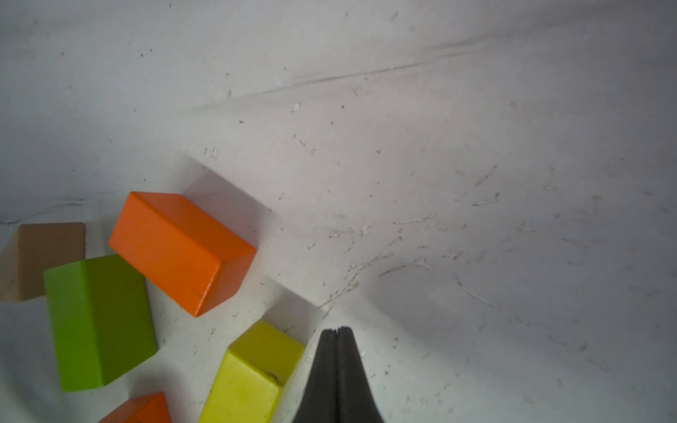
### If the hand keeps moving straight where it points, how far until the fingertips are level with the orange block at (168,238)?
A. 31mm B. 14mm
A.

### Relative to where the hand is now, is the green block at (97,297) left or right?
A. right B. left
B.

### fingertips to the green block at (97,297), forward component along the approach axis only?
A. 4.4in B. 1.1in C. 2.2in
B.

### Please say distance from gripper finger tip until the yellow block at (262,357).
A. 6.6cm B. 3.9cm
B.

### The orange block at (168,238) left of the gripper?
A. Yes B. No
A.

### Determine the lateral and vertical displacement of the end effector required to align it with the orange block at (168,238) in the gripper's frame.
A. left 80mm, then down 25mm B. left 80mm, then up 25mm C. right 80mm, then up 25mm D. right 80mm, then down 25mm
B.

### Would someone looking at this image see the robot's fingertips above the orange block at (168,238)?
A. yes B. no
B.

